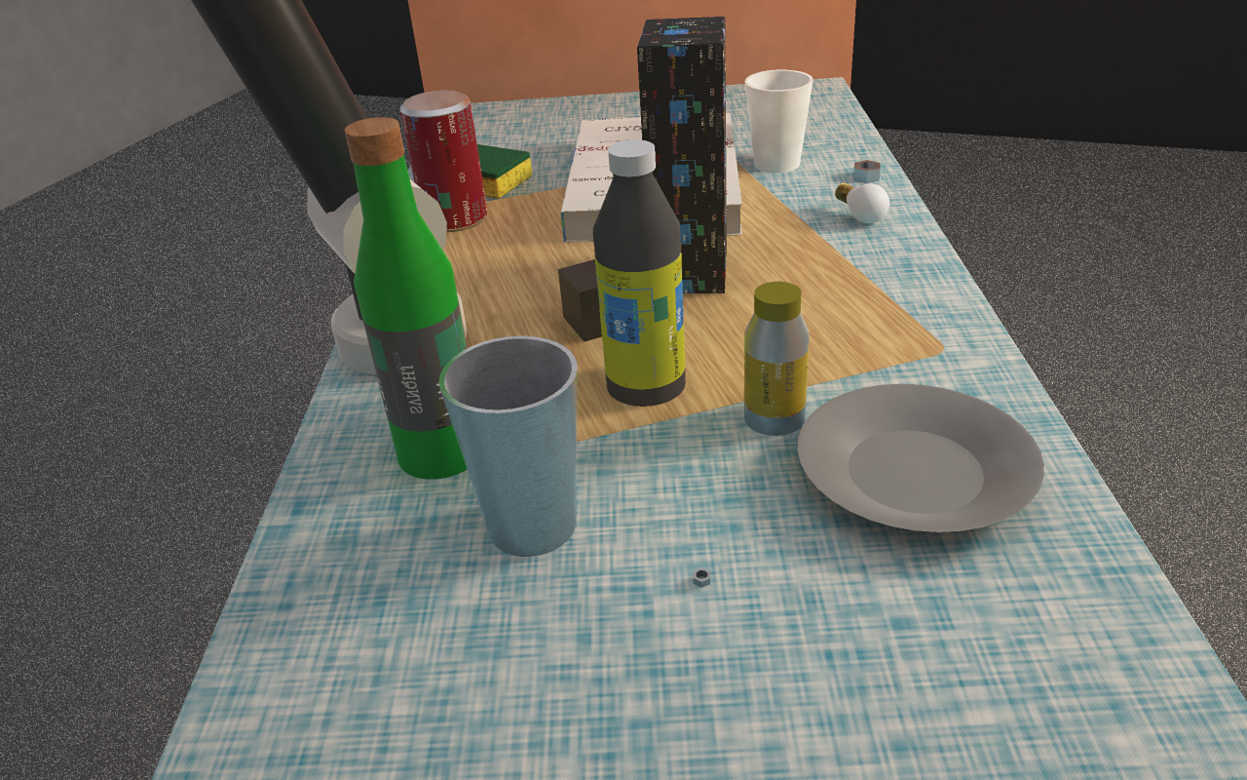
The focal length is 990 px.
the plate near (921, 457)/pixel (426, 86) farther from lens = Pixel (426, 86)
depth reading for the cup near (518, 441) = 21.0in
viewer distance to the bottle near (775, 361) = 25.3in
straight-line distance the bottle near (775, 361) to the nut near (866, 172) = 17.3in
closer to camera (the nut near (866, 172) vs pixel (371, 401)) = Pixel (371, 401)
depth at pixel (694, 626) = 21.3in
